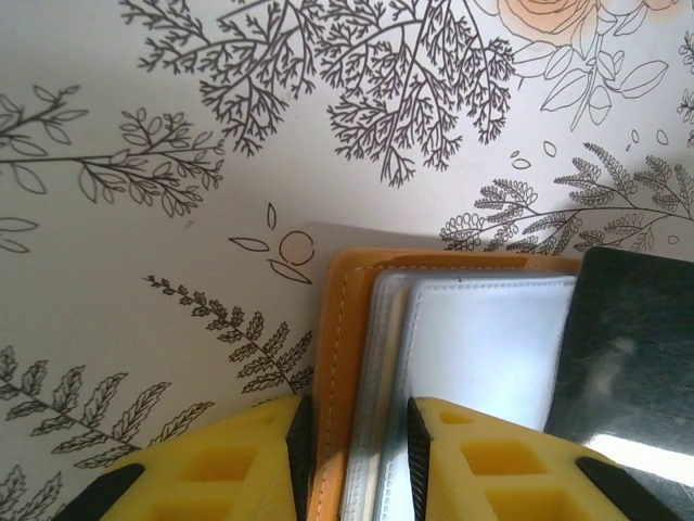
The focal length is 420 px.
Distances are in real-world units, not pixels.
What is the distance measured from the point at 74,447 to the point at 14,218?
0.140 ft

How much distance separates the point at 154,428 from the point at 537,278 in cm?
9.2

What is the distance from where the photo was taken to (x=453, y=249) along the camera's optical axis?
0.341 feet

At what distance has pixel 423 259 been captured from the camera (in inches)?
3.75

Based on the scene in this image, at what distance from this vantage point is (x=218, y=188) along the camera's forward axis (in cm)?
7.8

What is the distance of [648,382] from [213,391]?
10.7cm

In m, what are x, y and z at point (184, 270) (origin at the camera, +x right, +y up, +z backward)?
(-0.031, -0.002, -0.078)

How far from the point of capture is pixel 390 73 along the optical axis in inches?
3.40

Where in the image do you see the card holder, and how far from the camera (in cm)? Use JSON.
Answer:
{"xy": [331, 358], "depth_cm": 8.7}

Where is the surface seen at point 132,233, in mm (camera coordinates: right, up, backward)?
(-38, 5, -73)

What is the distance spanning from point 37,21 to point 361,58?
0.053 meters

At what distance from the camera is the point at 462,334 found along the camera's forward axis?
9.6 cm

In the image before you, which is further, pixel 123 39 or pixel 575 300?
pixel 575 300

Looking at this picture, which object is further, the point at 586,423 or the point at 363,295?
the point at 586,423

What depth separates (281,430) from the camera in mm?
74

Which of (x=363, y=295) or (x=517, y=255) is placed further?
(x=517, y=255)

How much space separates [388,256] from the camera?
9.1cm

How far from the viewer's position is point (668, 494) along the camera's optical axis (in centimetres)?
10.8
